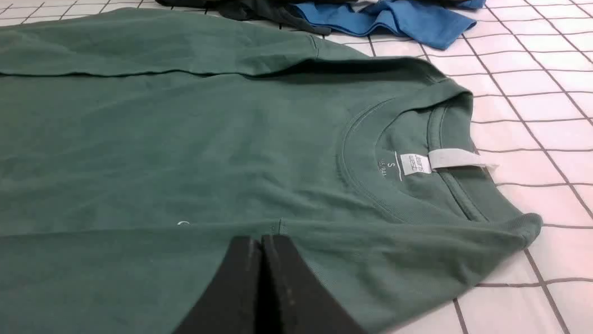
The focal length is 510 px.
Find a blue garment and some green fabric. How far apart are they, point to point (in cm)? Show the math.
Blue garment: pixel (416, 19), depth ≈ 56.2 cm
Green fabric: pixel (145, 119), depth ≈ 44.8 cm
Difference in the image plane ≈ 30.0 cm
Depth difference = 56.2 - 44.8 = 11.4 cm
Straight-line distance = √(difference in the image plane² + depth difference²) = √(30.0² + 11.4²) = 32.1 cm
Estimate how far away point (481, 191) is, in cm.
34.2
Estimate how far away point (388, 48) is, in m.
0.536
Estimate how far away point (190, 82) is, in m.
0.497
